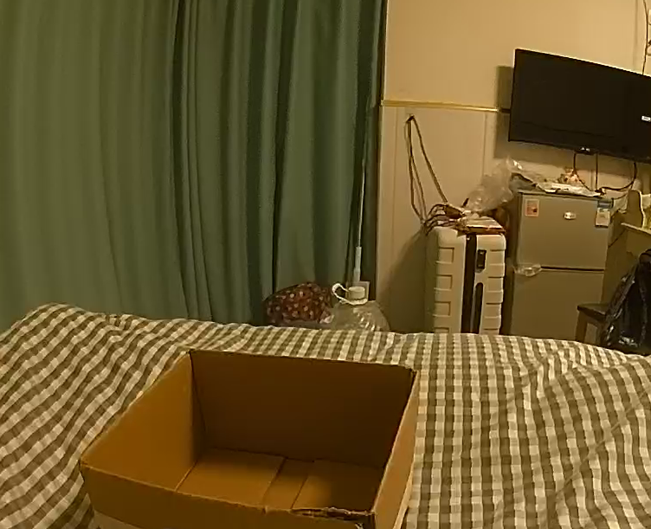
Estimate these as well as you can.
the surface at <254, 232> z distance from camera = 250.7 cm
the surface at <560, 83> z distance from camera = 213.6 cm
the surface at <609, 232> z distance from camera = 210.2 cm
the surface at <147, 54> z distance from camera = 199.5 cm
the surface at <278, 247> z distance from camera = 254.4 cm
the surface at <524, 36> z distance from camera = 217.1 cm
